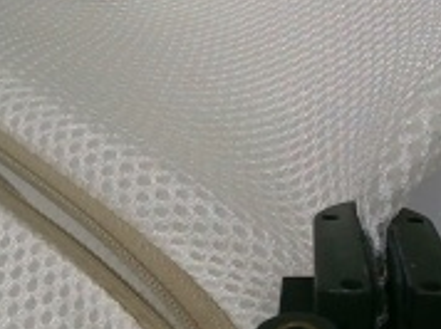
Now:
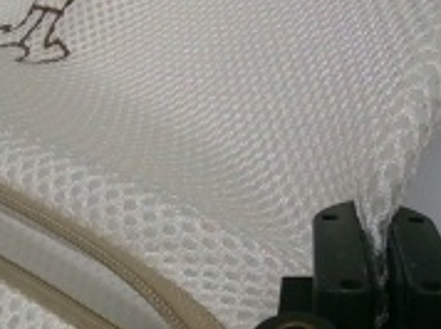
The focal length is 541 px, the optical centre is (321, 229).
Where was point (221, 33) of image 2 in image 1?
[423, 8]
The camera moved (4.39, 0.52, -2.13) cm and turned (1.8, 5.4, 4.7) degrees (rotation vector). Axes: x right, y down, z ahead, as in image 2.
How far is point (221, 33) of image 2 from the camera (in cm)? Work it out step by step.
In image 1: (423, 8)
Lens distortion: small
With the camera's turn undone = (423, 8) rotated by (-1.8, -5.4, -4.7) degrees = (353, 25)
Shift in x = 353 − 221 = 132 px
Pixels from centre = 353 − 321 = 32 px
Depth = (focal length × move right − pixels from centre × move ahead) / shift = (541 × 4.39 − 32 × (-2.13)) / 132 = (2374.99 − (-68.16)) / 132 = 2443.15 / 132 = 18.5 cm
